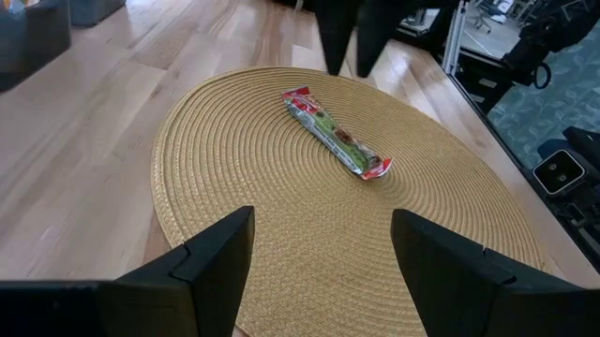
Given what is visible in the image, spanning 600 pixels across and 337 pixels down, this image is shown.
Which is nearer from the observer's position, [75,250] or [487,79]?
[75,250]

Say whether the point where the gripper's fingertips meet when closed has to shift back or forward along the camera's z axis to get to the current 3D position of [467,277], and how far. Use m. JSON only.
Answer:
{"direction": "back", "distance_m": 0.043}

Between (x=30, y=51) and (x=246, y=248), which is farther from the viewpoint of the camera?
(x=30, y=51)

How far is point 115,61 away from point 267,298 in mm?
277

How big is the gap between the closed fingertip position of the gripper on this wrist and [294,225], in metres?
0.11

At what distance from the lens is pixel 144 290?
1.70 inches

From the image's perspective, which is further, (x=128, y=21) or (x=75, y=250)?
(x=128, y=21)

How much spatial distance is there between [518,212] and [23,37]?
0.48 m

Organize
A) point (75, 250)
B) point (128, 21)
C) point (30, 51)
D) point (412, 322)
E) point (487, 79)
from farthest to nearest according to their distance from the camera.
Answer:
point (487, 79)
point (128, 21)
point (30, 51)
point (412, 322)
point (75, 250)

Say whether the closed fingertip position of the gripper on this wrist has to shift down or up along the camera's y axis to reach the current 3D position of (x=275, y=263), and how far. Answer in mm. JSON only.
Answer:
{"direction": "down", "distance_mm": 40}

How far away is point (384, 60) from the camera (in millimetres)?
558

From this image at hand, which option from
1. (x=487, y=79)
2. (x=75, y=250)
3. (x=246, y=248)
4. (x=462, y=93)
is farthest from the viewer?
(x=487, y=79)

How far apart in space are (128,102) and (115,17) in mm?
179

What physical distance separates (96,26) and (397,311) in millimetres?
411

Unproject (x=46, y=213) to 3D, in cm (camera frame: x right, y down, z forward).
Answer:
(-14.8, 2.5, 17.3)

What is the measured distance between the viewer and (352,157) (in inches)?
11.00

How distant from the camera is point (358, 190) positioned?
10.53 inches

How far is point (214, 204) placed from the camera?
211 mm

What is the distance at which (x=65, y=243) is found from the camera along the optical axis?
0.541ft

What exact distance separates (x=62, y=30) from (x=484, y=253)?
1.198 ft

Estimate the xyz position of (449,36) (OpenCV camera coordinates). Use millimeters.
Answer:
(317, -292, 648)

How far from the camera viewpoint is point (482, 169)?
36.3 centimetres

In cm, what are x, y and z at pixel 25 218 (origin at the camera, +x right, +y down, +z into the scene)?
(-15.5, 2.7, 16.8)

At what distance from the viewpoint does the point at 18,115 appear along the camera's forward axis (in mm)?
217

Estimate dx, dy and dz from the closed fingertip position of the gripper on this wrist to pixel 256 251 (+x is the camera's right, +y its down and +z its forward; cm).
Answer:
(-4.0, 3.3, 8.6)

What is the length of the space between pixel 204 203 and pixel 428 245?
163 mm

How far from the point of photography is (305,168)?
0.27 metres
